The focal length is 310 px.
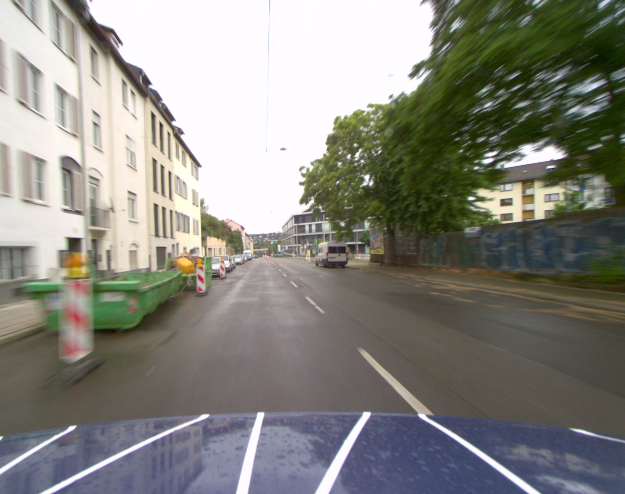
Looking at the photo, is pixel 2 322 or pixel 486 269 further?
pixel 486 269

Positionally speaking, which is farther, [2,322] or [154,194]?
[154,194]

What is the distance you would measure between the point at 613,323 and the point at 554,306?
1.52 metres

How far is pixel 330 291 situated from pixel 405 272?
33.9 ft

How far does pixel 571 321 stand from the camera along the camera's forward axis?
8107 millimetres

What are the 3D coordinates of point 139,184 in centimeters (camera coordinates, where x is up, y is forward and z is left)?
(402, 1868, 1117)

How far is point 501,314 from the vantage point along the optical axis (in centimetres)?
894

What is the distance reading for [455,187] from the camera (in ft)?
68.2

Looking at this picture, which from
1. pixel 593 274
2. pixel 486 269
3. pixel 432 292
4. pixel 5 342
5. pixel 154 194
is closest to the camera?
pixel 5 342

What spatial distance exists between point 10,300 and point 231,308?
699 centimetres

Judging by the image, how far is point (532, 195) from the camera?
6346cm

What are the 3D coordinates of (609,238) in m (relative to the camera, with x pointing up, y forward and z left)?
(0.23, 10.94, -8.59)

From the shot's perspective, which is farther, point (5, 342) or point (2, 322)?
point (2, 322)

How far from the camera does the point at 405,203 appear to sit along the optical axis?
21493mm

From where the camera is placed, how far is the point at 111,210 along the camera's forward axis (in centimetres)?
1441

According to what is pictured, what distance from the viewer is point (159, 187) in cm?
2193

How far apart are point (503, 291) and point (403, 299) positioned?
3.77 m

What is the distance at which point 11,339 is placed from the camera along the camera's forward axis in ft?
17.5

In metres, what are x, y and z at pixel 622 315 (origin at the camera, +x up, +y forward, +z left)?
(-1.58, 8.34, -6.82)

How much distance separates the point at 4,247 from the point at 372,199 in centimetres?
2155

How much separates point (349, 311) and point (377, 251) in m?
21.3

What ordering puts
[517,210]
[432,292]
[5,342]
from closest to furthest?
[5,342] → [432,292] → [517,210]

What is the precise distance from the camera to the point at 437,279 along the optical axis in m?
17.8
